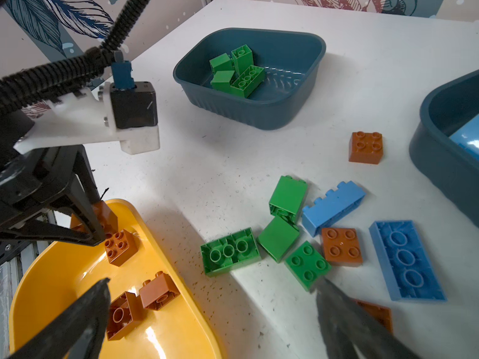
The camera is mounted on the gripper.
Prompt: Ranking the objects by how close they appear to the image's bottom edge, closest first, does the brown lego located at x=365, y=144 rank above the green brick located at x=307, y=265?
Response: No.

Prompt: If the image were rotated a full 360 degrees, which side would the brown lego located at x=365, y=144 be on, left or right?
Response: Right.

